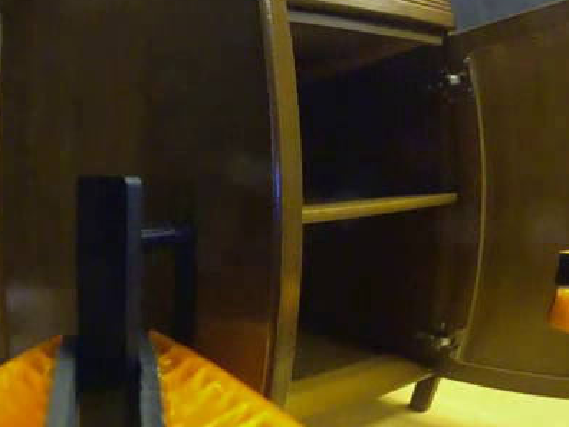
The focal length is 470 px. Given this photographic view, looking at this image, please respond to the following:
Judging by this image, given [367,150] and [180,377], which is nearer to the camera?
[180,377]

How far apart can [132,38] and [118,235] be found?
11.0 cm

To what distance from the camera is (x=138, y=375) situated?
0.113 metres

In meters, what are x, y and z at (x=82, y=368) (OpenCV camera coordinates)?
(-0.053, 0.054, 0.120)

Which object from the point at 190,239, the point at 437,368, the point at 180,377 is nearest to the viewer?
the point at 180,377

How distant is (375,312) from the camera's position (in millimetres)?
747

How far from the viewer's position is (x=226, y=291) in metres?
0.151

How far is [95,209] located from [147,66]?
0.084 meters

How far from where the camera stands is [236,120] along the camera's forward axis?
0.466 ft

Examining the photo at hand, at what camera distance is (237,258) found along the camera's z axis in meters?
0.147

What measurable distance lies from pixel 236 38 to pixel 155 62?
0.045 metres

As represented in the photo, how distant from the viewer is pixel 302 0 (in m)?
0.425

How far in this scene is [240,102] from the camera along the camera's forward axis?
0.140 metres

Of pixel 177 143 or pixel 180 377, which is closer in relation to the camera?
pixel 180 377

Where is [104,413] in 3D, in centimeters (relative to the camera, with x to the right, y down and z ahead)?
(-4.4, 6.8, 11.5)

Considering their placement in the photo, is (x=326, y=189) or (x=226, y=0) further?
(x=326, y=189)

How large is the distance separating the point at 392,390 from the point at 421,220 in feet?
0.876

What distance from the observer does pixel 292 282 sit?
0.141 metres

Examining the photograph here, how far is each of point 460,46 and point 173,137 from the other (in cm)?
51.1

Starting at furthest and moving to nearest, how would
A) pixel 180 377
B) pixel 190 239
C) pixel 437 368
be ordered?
1. pixel 437 368
2. pixel 190 239
3. pixel 180 377

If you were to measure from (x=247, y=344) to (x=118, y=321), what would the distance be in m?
0.046

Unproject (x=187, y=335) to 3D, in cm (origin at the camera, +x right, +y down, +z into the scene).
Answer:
(-3.2, 5.1, 16.1)

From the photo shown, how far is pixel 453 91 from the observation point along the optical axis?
0.567m
